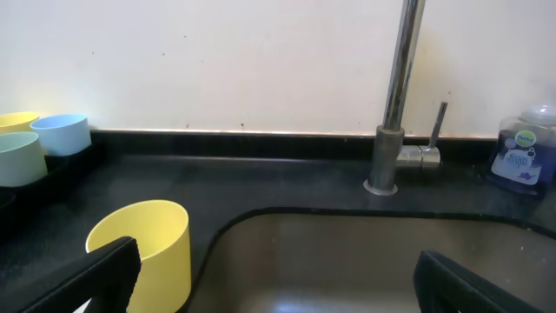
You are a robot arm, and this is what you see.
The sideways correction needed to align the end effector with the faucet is 17.1 cm to the right.
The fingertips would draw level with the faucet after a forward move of 31.1 cm.
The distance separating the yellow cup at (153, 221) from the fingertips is 22.5 cm.
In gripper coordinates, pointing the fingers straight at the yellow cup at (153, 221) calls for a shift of 12.7 cm to the left and 11.2 cm down.
